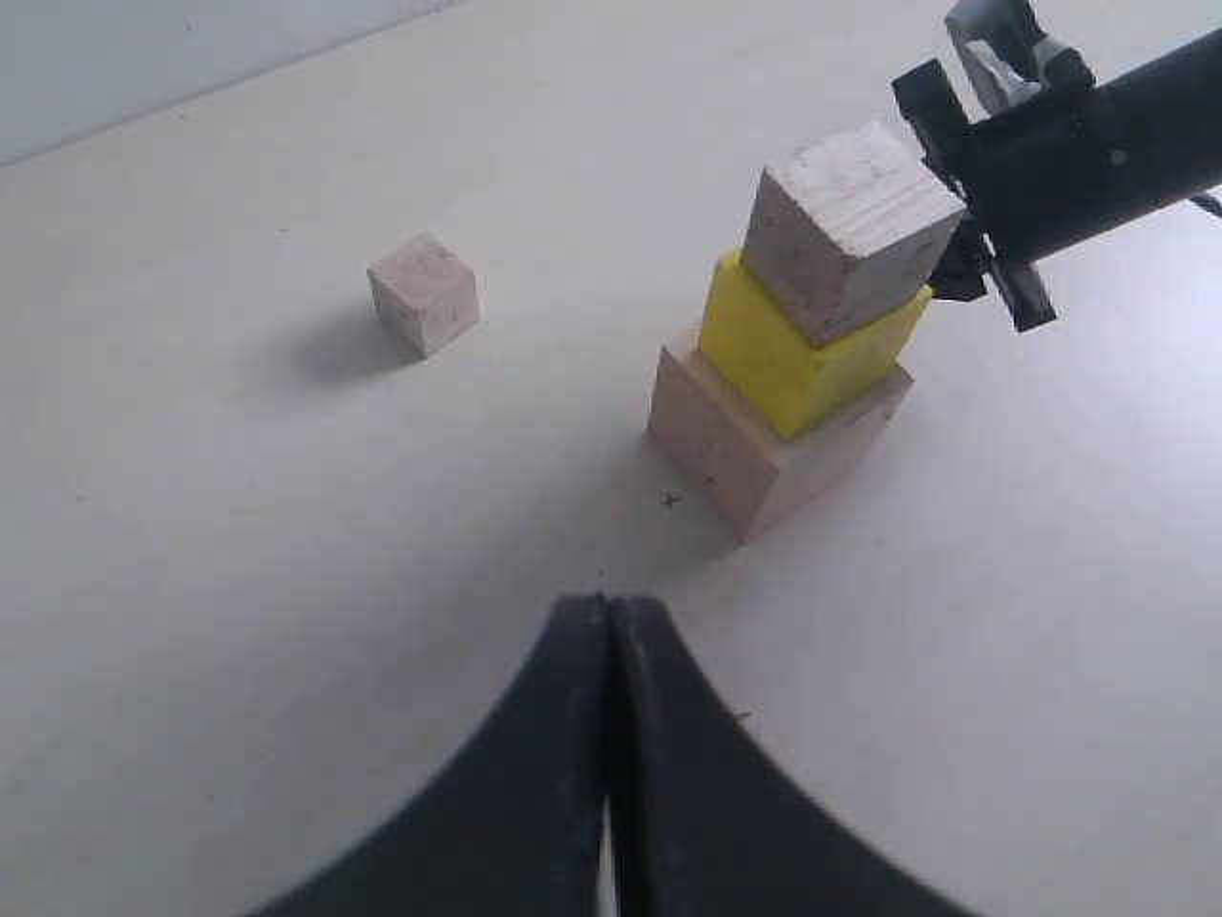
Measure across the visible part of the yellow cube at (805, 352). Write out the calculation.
True size: about 7.9 cm
Endpoints: (702, 333), (889, 369)
Apparent size = sqrt((889 - 702)^2 + (369 - 333)^2) = 190 px
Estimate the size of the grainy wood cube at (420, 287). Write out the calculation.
True size: about 5.4 cm
Endpoints: (395, 252), (456, 337)
Apparent size = sqrt((456 - 395)^2 + (337 - 252)^2) = 105 px
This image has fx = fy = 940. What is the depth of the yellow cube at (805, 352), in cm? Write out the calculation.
Distance from the camera = focal length * true size / apparent size = 940 * 7.9 / 190 = 39.1 cm
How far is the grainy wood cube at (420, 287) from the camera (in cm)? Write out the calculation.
Distance from the camera = focal length * true size / apparent size = 940 * 5.4 / 105 = 48.3 cm
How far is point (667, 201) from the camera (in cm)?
56.8
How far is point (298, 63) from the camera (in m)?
0.607
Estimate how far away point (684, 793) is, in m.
0.074
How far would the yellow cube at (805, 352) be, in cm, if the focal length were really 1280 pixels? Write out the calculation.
Distance from the camera = focal length * true size / apparent size = 1280 * 7.9 / 190 = 53.2 cm
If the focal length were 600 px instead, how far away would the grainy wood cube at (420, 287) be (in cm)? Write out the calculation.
Distance from the camera = focal length * true size / apparent size = 600 * 5.4 / 105 = 30.9 cm
